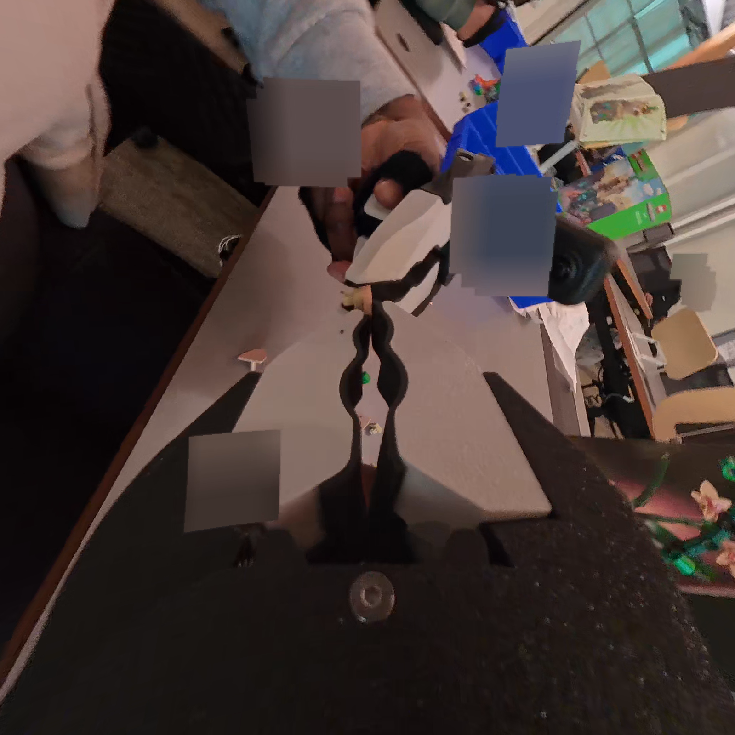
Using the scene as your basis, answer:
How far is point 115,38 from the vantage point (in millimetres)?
259

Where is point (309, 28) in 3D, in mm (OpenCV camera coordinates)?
(-35, -206, 210)

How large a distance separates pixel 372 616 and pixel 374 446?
0.254m

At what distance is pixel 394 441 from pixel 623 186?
1140 millimetres

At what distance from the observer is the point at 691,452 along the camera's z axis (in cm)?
35.5

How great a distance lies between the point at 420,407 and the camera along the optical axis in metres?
0.085

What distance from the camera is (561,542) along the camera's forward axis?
6.1 centimetres

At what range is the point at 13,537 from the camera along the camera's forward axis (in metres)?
0.245

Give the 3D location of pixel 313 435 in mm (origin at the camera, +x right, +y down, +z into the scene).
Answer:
(-11, 14, 79)

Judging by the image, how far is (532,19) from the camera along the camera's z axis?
4515mm

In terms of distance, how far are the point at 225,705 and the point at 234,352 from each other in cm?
21.4

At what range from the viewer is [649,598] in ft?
0.179

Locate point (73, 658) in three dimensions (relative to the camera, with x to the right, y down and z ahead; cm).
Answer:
(-3.7, 3.6, 5.1)

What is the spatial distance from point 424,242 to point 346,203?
62mm

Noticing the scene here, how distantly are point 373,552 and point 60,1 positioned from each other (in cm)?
30.7

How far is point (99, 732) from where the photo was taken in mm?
42

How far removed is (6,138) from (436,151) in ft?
0.622

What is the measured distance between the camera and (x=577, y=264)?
0.208 m

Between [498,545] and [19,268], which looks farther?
[19,268]

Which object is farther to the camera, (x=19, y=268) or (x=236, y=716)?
(x=19, y=268)
